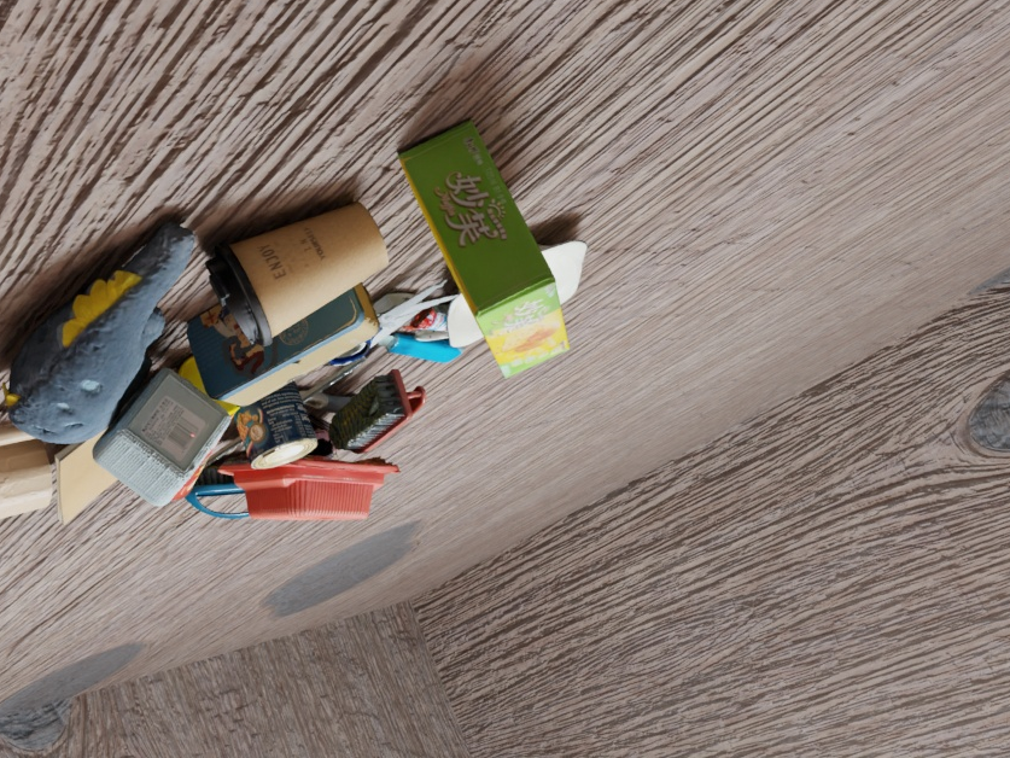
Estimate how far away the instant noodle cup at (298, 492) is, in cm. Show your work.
Opposite edges: (219, 470), (399, 470)
True size across the line of sight ≈ 22.2 cm
Size in pixels = 399 - 219 = 180 px
Focal length ≈ 1110 px
Depth = focal length × true size / size in pixels = 1110 × 22.2 / 180 = 136.9 cm
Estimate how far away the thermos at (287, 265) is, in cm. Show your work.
Opposite edges: (222, 309), (369, 213)
True size across the line of sight ≈ 14.6 cm
Size in pixels = √((369 - 222)² + (309 - 213)²) = 176 px
Depth = focal length × true size / size in pixels = 1110 × 14.6 / 176 = 92.1 cm
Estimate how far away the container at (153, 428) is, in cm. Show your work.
Opposite edges: (201, 390), (126, 486)
True size across the line of sight ≈ 11.2 cm
Size in pixels = √((201 - 126)² + (486 - 390)²) = 122 px
Depth = focal length × true size / size in pixels = 1110 × 11.2 / 122 = 101.9 cm
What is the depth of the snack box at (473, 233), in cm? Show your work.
Opposite edges: (432, 135), (545, 361)
True size across the line of sight ≈ 21.5 cm
Size in pixels = √((545 - 432)² + (361 - 135)²) = 253 px
Depth = focal length × true size / size in pixels = 1110 × 21.5 / 253 = 94.3 cm
